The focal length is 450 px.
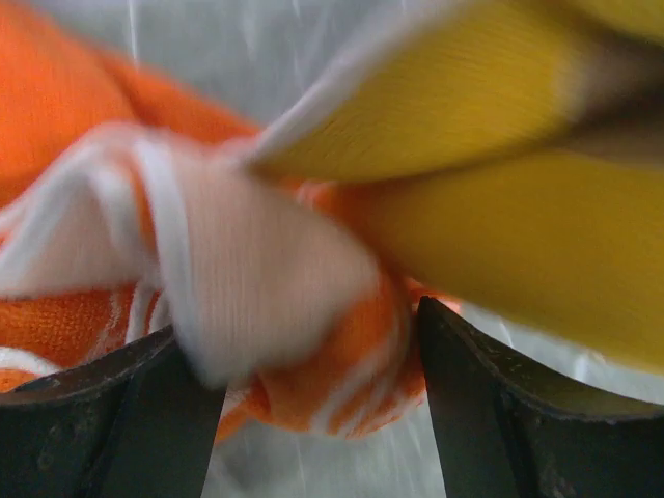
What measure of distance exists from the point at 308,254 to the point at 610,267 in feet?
0.25

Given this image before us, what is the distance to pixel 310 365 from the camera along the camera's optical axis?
0.404ft

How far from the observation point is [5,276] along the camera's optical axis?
0.14 metres

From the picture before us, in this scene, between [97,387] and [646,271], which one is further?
[646,271]

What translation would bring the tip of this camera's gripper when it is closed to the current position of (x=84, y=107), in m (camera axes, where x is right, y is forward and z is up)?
(-0.090, 0.019, 0.071)

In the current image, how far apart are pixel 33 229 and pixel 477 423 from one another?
135 mm

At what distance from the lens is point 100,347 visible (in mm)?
144

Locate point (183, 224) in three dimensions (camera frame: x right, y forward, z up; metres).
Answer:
(-0.037, 0.113, 0.006)

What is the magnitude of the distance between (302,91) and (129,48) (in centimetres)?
7.9

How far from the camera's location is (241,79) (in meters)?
0.21

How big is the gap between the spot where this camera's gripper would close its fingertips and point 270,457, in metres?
0.07

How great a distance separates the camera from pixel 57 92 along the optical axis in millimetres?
168

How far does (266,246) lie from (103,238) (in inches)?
2.17

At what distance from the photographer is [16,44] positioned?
169 mm

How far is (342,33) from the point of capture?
0.23 meters

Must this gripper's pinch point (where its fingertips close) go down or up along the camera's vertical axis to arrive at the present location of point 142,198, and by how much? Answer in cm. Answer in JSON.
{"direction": "up", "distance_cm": 3.2}

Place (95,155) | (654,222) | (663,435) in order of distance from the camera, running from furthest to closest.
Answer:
(95,155), (654,222), (663,435)

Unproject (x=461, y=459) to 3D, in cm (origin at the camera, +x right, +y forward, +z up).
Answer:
(2.8, 9.7, -4.6)

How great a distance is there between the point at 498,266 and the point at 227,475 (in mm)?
127

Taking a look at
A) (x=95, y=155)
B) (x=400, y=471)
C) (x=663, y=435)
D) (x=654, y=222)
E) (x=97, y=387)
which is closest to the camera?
(x=663, y=435)

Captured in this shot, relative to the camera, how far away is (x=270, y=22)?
0.22 m

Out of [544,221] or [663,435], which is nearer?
[663,435]

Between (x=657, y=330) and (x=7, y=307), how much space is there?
0.18 meters

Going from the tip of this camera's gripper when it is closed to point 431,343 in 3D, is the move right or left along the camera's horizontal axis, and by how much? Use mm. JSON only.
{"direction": "right", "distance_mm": 31}

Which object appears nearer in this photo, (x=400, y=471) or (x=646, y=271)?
(x=646, y=271)

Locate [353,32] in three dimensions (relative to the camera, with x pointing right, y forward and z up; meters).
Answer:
(0.011, 0.235, 0.114)

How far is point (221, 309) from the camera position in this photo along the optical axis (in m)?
0.11
